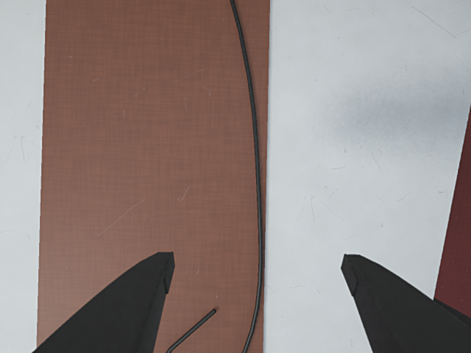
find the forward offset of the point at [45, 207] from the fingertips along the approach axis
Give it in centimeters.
around 11.8 centimeters
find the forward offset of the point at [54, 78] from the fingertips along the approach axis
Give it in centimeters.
around 17.5 centimeters
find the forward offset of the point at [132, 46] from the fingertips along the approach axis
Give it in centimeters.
around 19.4 centimeters
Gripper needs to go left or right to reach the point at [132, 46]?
left
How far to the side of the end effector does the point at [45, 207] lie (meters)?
left 0.179 meters
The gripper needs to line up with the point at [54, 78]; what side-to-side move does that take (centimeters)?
left 17.3 centimeters
